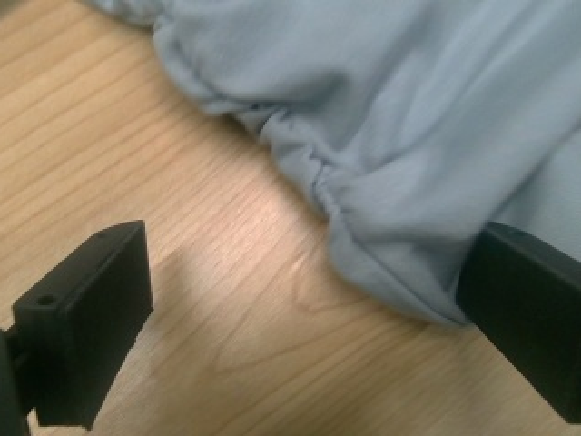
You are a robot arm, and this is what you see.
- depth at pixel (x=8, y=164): 4.6 inches
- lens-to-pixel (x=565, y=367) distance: 2.7 inches
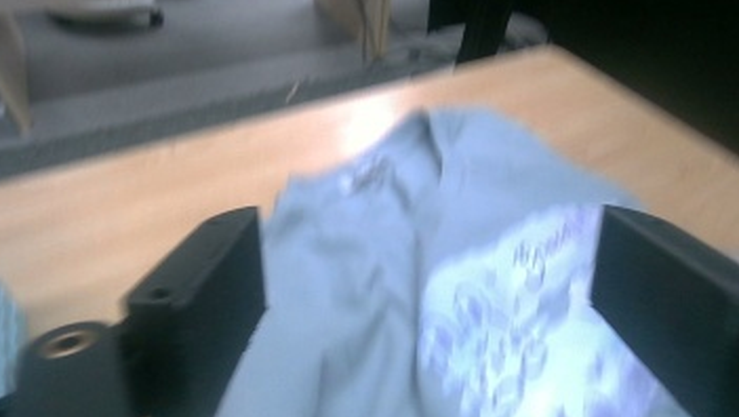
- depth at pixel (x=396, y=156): 16.5 inches
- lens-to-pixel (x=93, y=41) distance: 61.5 inches
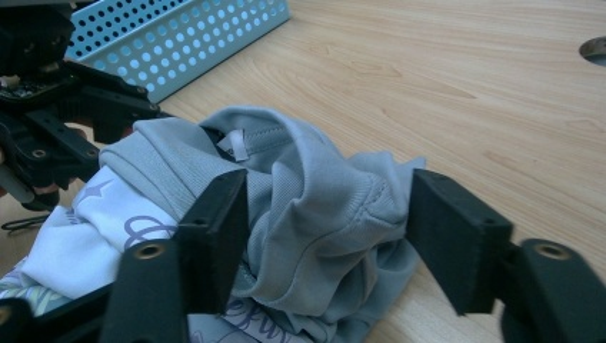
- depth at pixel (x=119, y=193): 4.9 inches
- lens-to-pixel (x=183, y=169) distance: 4.7 inches
